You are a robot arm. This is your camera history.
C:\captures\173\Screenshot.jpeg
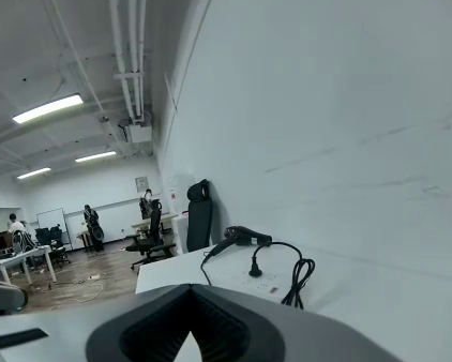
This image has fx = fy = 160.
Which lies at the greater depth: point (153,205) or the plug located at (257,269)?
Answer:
point (153,205)
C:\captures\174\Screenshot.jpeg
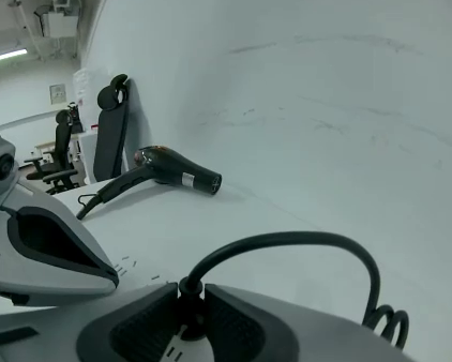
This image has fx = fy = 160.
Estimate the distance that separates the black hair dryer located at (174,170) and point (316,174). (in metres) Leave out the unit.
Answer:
0.27
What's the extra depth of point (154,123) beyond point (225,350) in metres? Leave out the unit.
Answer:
0.57
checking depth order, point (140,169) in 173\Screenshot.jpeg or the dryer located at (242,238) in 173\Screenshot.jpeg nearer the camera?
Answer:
dryer located at (242,238) in 173\Screenshot.jpeg
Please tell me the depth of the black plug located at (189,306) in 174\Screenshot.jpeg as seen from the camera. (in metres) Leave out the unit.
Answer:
0.08
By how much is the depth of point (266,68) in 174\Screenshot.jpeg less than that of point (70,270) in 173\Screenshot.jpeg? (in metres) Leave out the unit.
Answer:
1.92
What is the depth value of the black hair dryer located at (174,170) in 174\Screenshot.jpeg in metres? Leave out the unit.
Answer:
0.34
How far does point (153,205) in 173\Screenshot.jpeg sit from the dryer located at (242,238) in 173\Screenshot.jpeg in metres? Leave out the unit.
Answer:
2.16
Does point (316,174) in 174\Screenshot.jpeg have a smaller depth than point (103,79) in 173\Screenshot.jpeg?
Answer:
yes
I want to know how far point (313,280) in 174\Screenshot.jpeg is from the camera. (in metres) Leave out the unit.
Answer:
0.17
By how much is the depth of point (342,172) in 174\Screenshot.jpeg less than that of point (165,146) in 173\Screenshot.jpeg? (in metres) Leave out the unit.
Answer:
2.84
